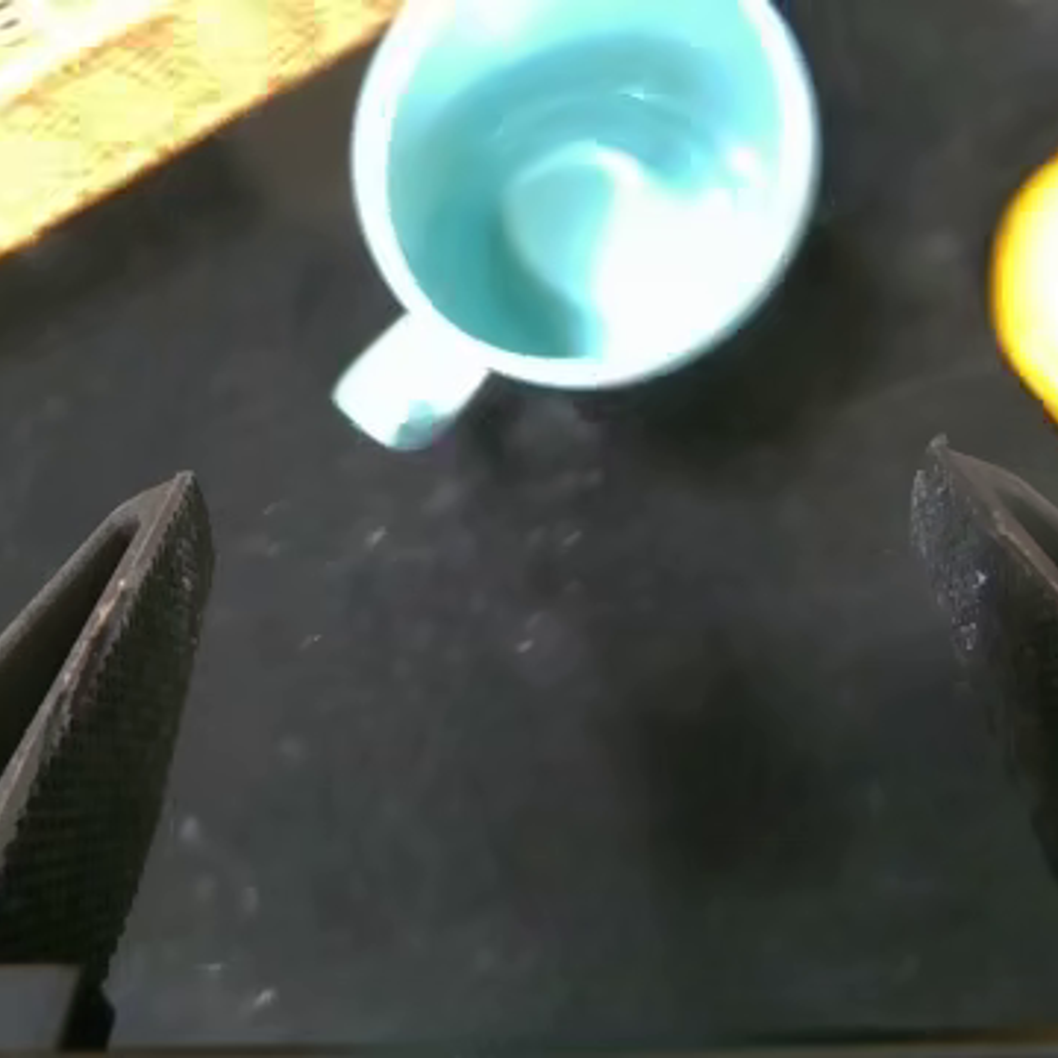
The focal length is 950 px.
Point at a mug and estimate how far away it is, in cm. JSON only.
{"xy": [583, 130], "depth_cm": 24.9}
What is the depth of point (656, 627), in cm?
26.7
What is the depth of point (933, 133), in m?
0.25
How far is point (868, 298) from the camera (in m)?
0.25
